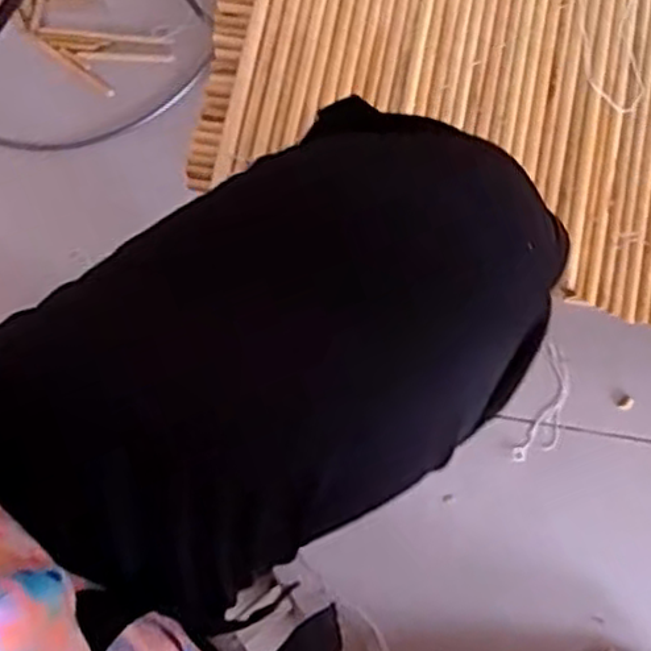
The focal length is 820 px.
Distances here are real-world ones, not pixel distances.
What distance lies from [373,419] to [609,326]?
0.395 meters

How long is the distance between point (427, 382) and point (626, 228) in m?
0.193

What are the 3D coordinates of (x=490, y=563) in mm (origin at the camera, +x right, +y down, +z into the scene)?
(142, 198, 702)

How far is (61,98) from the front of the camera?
82.0 centimetres

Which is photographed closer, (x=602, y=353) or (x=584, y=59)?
(x=584, y=59)

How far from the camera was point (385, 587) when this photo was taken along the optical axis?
710 millimetres

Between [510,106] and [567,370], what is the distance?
0.290m

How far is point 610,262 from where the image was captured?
1.514 feet

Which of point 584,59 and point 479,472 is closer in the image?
point 584,59

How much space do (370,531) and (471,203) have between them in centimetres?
45.9

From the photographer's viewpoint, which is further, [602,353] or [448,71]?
[602,353]

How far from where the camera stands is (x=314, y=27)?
51.3 cm

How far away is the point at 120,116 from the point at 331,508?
55.2 cm

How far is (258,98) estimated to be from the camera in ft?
1.691

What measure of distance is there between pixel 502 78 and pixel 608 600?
0.450 m

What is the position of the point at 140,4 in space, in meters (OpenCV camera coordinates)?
(-0.180, -0.317, 0.815)

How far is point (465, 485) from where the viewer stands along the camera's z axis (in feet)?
2.331

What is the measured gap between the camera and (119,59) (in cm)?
81.2

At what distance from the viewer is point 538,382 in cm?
70.0

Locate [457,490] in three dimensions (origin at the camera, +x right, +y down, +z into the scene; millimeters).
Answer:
(116, 140, 711)

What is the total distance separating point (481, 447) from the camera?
2.324 feet
